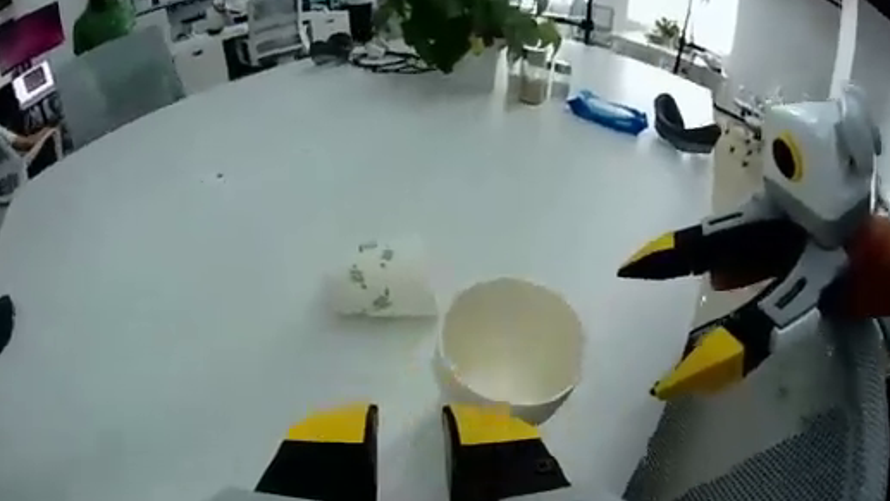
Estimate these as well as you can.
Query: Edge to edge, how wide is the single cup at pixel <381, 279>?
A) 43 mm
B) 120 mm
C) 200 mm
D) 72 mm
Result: D
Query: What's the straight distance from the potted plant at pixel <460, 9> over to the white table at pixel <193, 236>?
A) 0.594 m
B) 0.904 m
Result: A
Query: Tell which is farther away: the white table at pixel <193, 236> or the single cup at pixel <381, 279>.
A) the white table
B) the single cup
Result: A
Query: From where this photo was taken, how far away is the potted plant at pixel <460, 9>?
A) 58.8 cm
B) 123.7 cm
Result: A
